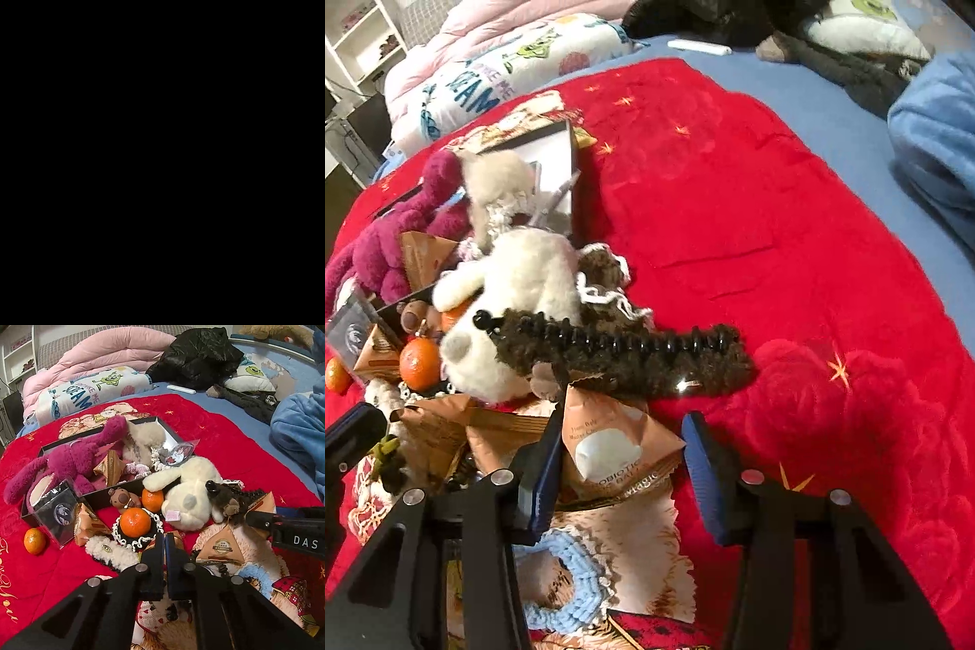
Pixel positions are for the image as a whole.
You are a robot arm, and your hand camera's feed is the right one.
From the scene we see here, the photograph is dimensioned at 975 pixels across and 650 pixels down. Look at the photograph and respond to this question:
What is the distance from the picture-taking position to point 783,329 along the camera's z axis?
0.529 feet

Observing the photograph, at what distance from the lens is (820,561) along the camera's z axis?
0.172 feet

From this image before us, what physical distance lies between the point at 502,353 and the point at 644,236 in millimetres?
130

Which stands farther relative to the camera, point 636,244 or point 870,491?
point 636,244

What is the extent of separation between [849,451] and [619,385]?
12.0 cm

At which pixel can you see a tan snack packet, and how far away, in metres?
(612, 445), 0.090 metres

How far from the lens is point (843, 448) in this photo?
4.83 inches

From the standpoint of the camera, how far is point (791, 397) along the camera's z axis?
14.2 centimetres

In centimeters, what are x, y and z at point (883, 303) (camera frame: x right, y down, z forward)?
(14.9, -1.6, 15.4)

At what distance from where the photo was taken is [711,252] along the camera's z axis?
19.6 centimetres

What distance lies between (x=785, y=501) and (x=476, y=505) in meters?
0.080

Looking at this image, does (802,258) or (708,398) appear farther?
(802,258)

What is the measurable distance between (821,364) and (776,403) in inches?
1.37

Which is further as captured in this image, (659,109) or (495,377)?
(659,109)

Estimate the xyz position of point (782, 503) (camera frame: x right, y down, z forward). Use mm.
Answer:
(35, 45, 65)

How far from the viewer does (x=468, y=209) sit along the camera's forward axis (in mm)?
243

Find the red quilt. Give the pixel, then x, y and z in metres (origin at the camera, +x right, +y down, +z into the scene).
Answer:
(776, 200), at (0.098, -0.095, 0.207)

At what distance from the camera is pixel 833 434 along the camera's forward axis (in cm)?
12.8

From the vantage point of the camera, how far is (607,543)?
0.381 feet
